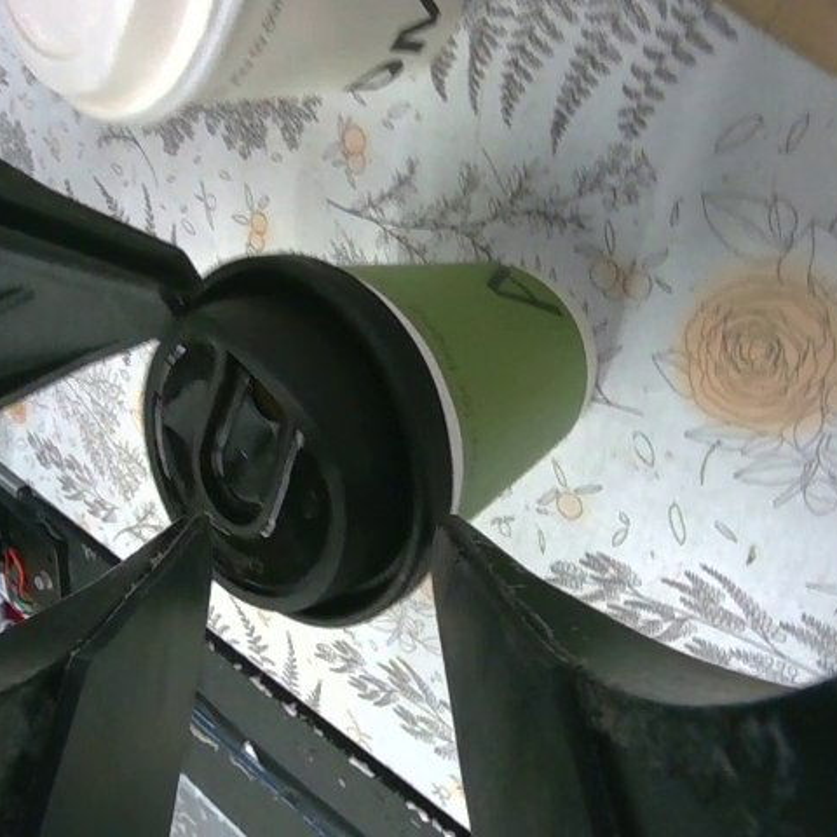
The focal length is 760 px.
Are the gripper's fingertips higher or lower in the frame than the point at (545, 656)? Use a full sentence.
In the frame, the gripper's fingertips appear higher than the point at (545, 656).
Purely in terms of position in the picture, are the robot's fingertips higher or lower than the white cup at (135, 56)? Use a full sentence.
The robot's fingertips are lower in the picture.
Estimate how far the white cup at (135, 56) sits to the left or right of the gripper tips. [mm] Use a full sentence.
Seen from the wrist camera, the white cup at (135, 56) is offset from the fingertips by 41 mm to the left.
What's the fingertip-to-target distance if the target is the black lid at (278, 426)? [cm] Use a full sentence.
Measured from the fingertips, the black lid at (278, 426) is 2.5 cm away.
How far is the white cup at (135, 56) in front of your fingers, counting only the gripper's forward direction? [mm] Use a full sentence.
The approach-axis offset between the TCP and the white cup at (135, 56) is 85 mm.
